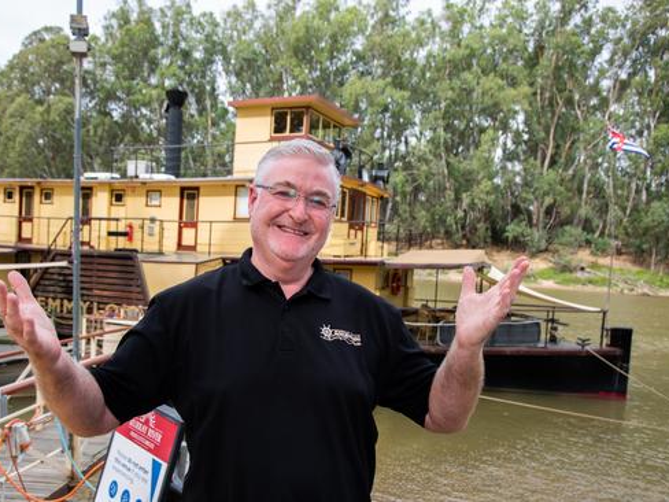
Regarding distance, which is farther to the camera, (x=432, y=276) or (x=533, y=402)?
(x=432, y=276)

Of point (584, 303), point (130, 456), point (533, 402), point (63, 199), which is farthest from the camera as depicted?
point (584, 303)

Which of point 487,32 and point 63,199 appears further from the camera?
point 487,32

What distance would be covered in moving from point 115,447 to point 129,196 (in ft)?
43.1

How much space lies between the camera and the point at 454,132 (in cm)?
4657

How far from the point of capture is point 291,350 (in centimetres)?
167

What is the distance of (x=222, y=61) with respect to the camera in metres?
45.2

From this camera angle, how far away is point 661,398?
1340cm

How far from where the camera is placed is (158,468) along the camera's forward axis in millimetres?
3158

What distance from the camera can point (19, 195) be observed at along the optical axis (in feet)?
55.9

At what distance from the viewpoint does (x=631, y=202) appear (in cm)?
4540

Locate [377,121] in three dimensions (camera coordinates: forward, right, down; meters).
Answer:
(42.92, 3.25, -9.87)

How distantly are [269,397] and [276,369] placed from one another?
3.2 inches

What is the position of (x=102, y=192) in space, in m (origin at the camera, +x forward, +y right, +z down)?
(15.77, -6.71, -1.69)

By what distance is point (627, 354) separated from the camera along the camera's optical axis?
503 inches

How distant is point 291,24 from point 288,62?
121 inches

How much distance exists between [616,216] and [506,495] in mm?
42119

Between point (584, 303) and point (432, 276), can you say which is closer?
point (584, 303)

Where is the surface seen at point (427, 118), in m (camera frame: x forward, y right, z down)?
(44.11, 7.15, -10.30)

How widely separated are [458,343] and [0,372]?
459 inches

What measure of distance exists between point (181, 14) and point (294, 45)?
9.35m

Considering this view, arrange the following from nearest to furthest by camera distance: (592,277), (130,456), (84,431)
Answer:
(84,431), (130,456), (592,277)

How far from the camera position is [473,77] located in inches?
1666
